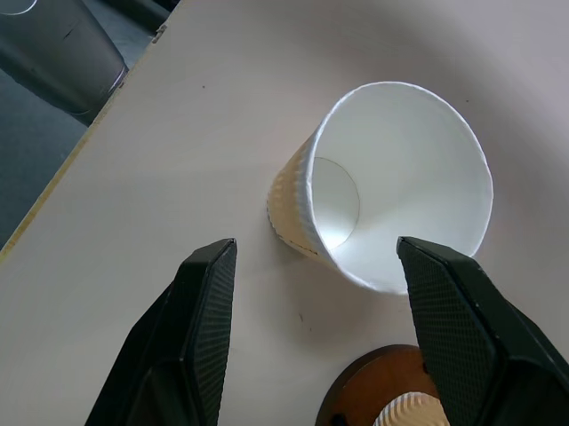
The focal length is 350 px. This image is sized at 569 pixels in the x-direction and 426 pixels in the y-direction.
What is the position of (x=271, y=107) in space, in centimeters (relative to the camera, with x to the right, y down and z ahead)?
(-0.5, -5.9, 19.5)

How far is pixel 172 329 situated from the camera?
0.064 meters

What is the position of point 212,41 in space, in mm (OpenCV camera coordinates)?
(-37, -92, 187)

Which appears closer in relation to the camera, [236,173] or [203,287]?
[203,287]

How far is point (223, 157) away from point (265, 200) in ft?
0.104

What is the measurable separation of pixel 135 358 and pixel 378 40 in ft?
0.735

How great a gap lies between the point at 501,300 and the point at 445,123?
89mm

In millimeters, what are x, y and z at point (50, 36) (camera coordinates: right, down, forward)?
(-195, -150, 293)

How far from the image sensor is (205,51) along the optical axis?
0.185 meters

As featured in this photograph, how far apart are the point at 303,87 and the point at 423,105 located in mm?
85

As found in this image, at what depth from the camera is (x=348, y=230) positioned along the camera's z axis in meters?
0.204

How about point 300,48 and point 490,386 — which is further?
point 300,48

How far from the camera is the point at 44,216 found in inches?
6.21

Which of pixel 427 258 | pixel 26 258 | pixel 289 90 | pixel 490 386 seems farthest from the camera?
pixel 289 90

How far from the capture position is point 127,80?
17.3 cm

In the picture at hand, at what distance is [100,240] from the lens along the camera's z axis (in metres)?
0.165

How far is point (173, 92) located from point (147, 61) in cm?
2.0

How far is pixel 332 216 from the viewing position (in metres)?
0.202

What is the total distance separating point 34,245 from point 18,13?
22.2 centimetres

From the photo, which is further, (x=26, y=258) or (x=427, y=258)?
(x=26, y=258)

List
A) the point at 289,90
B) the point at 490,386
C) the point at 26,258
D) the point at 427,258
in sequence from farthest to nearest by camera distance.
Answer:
the point at 289,90 > the point at 26,258 > the point at 427,258 > the point at 490,386

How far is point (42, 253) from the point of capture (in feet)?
0.513

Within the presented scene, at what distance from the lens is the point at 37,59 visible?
1.013ft
